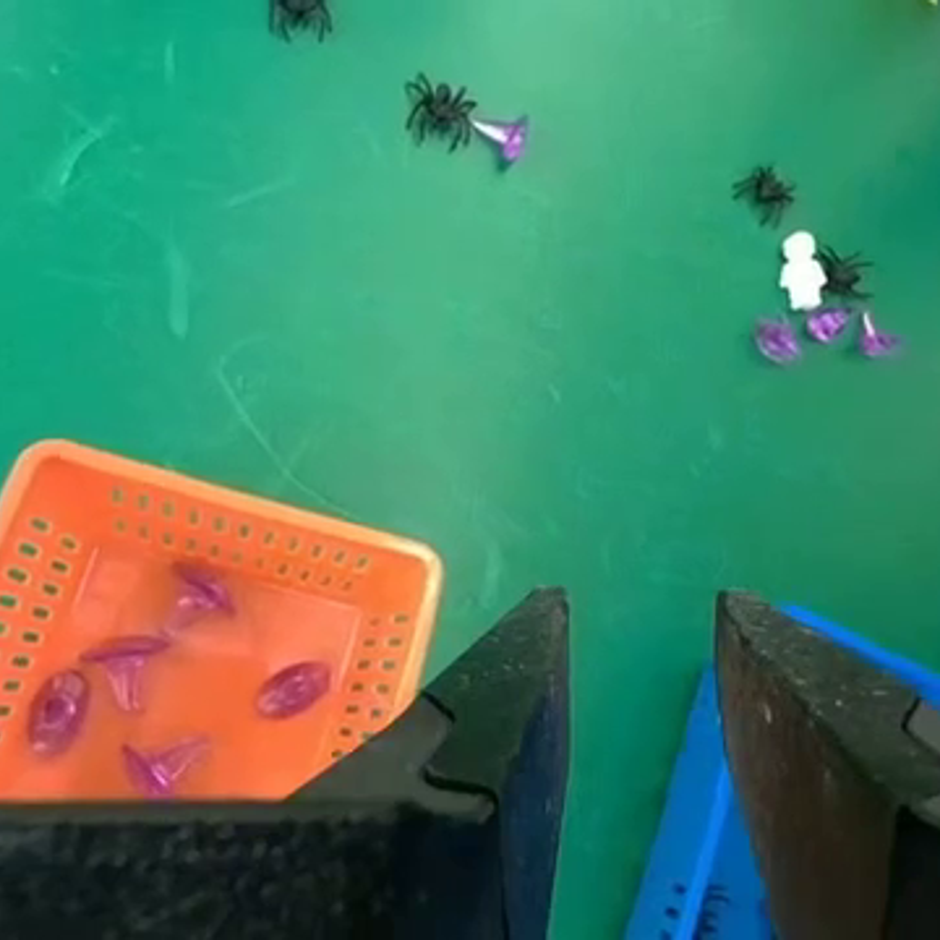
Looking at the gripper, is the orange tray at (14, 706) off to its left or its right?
Left

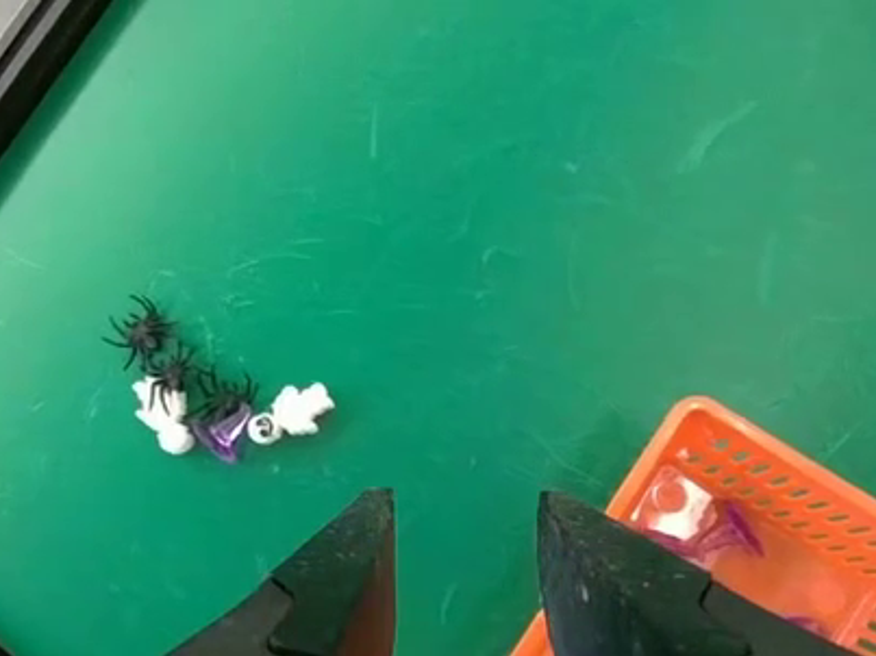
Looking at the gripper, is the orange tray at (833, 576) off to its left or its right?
Right

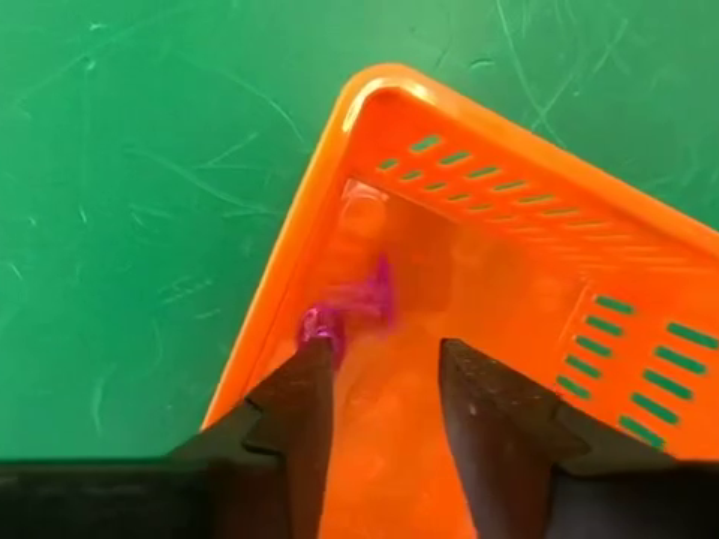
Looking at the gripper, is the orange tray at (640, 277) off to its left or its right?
Right

